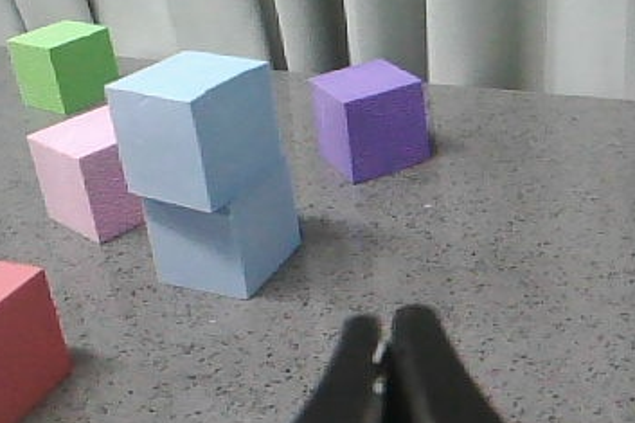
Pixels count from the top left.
**Question:** To push the blue block at (195, 116) toward the light purple cube at (369, 107), which side of the blue block at (195, 116) does my hand go on, right or left, from the camera's view?
**Answer:** left

**Question:** Would it be a mistake to describe the light purple cube at (369, 107) as being to the right of the blue block at (195, 116) in this photo?
**Answer:** no

